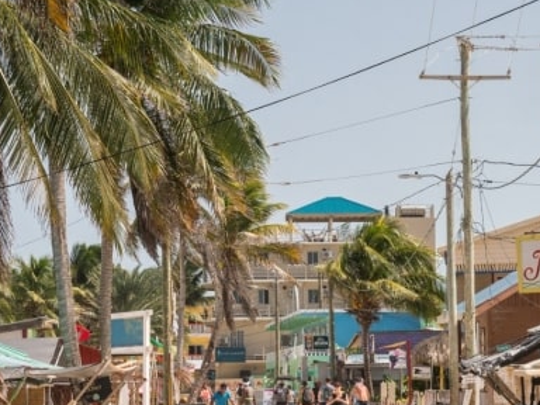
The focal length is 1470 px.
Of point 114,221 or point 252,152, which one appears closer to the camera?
point 114,221

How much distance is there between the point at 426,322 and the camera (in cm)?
7235

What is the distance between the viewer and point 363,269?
64532mm

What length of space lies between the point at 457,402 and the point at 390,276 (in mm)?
23365

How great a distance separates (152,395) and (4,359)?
2384 centimetres

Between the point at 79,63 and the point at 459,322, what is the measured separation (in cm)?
3367

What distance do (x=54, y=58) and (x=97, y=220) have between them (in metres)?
2.69

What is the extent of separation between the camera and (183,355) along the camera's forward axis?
64445 millimetres

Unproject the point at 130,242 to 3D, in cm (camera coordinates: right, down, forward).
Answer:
(-312, 90, 3284)

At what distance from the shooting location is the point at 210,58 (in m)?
32.5

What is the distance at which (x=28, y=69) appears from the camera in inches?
892

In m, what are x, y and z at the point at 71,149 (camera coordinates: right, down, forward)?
(-3.11, -0.82, 23.14)

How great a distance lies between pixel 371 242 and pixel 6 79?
4260cm

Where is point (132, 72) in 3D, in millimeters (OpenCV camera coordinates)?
(-2625, -2483, 28407)

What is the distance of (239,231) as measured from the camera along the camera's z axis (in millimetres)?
56349

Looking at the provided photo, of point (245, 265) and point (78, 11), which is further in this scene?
point (245, 265)

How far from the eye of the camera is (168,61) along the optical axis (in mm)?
28084

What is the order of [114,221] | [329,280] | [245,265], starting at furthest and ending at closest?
[329,280] > [245,265] > [114,221]

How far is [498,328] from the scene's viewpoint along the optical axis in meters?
52.9

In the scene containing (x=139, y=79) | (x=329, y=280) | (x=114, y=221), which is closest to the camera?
(x=114, y=221)

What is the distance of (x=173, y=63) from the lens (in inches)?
1109

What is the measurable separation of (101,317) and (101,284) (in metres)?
1.50
